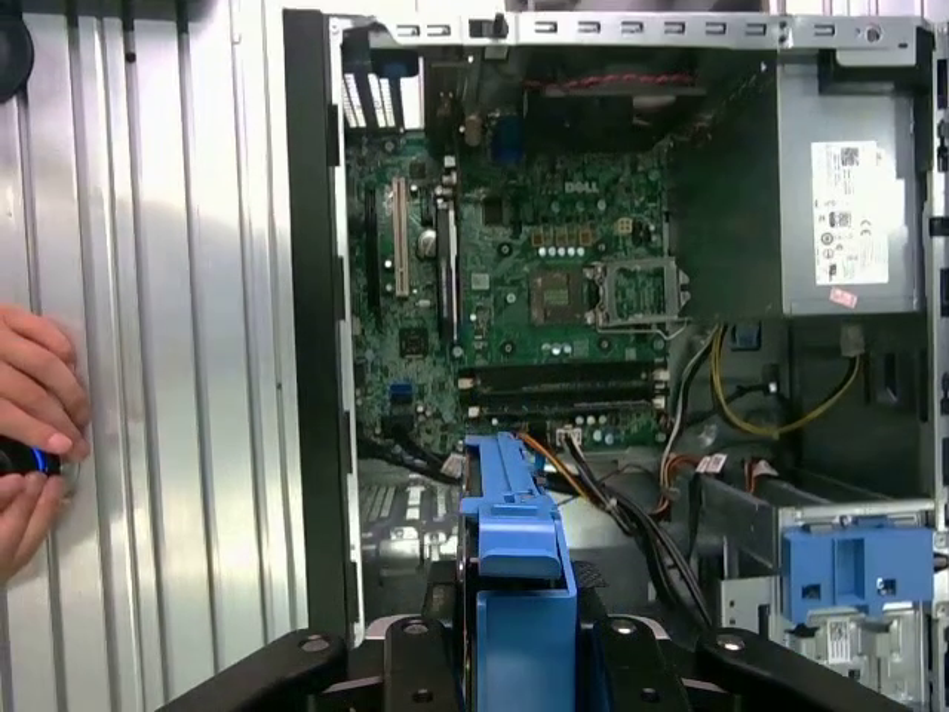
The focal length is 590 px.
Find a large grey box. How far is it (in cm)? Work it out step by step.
Pixel: (795, 206)
Opposite edges: (789, 58), (801, 315)
Size in the image = sqrt((801 - 789)^2 + (315 - 58)^2) = 257 px
Physical size ≈ 14.0 cm
Depth = focal length * physical size / size in the image = 590 * 14.0 / 257 = 32.1 cm
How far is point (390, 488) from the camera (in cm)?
43.0
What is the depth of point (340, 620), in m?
0.290
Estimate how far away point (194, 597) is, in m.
0.456
